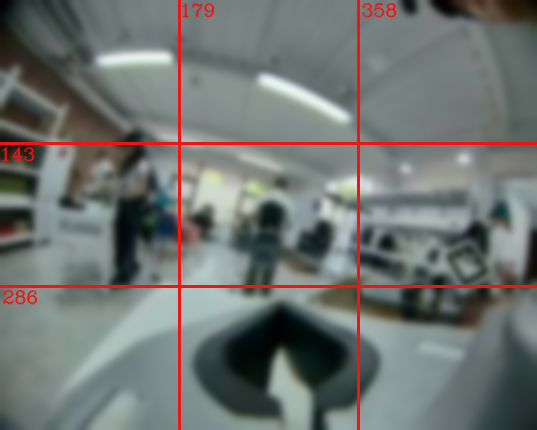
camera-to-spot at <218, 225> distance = 15.8 feet
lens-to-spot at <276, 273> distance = 10.6 feet
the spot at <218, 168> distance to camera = 15.7 feet
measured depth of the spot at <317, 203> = 17.8 feet
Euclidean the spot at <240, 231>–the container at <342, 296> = 14.4 feet
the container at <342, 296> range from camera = 0.7 feet
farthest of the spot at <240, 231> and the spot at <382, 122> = the spot at <240, 231>
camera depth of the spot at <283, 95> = 6.6 feet
